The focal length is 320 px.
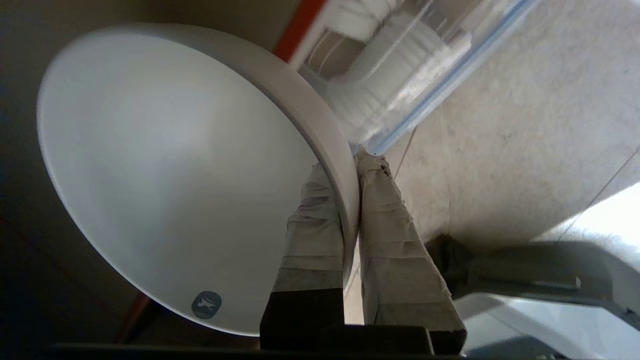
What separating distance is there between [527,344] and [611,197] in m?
0.30

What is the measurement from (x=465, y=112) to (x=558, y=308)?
0.33 m

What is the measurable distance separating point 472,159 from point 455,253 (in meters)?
0.18

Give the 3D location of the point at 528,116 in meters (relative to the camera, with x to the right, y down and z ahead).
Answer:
(0.346, -0.108, 0.534)

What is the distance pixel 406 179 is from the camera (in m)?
0.67

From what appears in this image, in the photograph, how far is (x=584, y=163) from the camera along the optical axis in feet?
1.75

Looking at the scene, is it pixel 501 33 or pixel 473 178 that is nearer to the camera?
pixel 501 33

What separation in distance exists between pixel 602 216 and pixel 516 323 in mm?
284

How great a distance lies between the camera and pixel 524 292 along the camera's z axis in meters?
0.43

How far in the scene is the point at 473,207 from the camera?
2.103 feet

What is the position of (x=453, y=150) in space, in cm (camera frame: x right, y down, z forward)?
(25.0, -5.8, 60.8)

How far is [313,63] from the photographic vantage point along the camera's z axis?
353mm

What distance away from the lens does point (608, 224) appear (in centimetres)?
55.9

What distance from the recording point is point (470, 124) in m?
0.57

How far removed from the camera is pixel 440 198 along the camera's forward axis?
0.66 metres

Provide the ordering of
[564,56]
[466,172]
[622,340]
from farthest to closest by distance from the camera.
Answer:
[466,172] > [564,56] > [622,340]

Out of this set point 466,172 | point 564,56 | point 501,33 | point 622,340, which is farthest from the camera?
point 466,172

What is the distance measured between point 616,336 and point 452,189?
0.32 meters

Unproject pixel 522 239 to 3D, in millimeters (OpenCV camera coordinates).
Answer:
(396, 115, 628)

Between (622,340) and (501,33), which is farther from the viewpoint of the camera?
(622,340)

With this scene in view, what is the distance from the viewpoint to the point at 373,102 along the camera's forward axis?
12.94 inches

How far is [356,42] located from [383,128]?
9.2cm

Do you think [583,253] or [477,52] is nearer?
[477,52]
